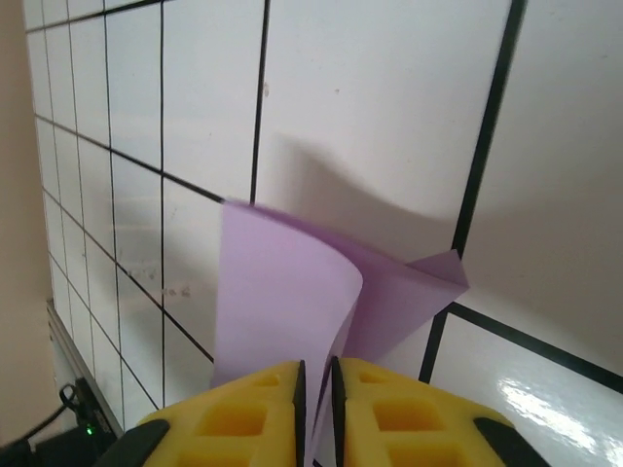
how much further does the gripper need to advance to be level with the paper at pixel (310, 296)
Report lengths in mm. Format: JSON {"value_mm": 50}
